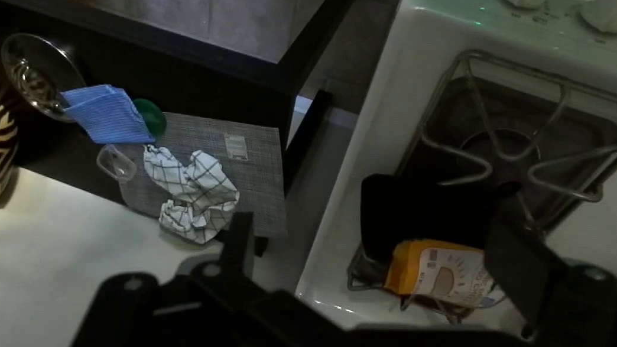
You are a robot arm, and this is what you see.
[request] Report the depth value at pixel 333,249.
[reply] about 73.4 centimeters
[request] How distant is the crumpled checked cloth at 200,191 from pixel 385,96?
[reply] about 57.9 centimeters
[request] Locate the grey placemat and estimate the distance from the camera (centimeters).
[reply] 257,188, 95.1 centimeters
